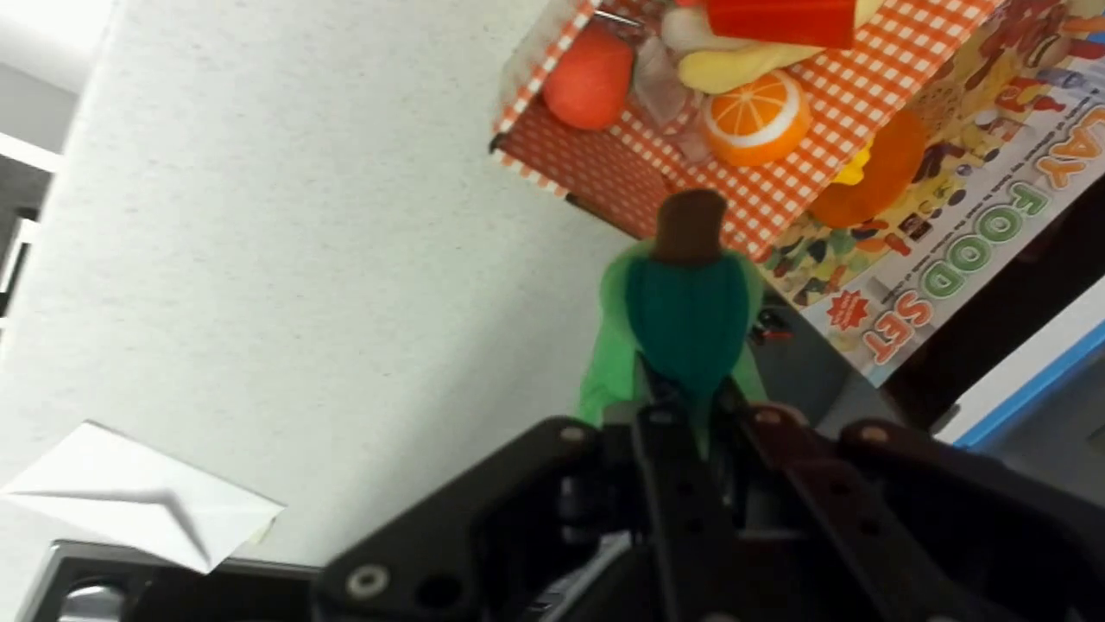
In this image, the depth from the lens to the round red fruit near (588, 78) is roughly 327 mm.
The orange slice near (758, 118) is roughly 56 mm across.
